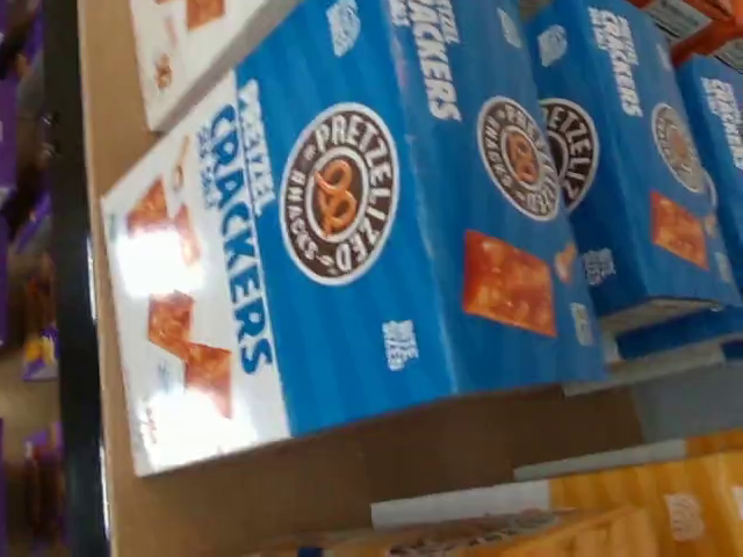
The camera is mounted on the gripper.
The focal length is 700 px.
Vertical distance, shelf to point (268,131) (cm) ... 15
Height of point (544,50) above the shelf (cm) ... 19
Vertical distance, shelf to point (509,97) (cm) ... 22
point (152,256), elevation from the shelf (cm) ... 5
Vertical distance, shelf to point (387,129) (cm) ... 20
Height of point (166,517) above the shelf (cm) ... 0
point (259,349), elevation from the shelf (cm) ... 12
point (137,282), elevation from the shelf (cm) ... 3
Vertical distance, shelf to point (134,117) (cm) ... 0
